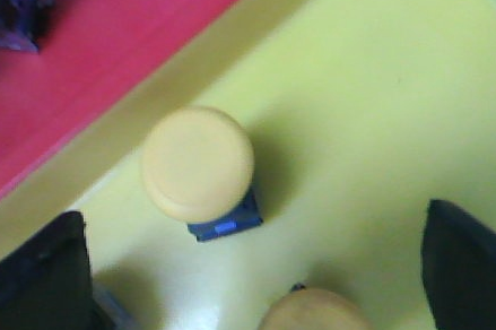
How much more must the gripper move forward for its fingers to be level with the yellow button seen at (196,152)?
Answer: 6.6 centimetres.
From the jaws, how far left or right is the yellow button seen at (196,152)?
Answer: Left: 2.1 centimetres.
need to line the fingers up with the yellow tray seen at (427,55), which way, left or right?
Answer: Right.
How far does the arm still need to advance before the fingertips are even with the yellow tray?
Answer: 15.1 centimetres.
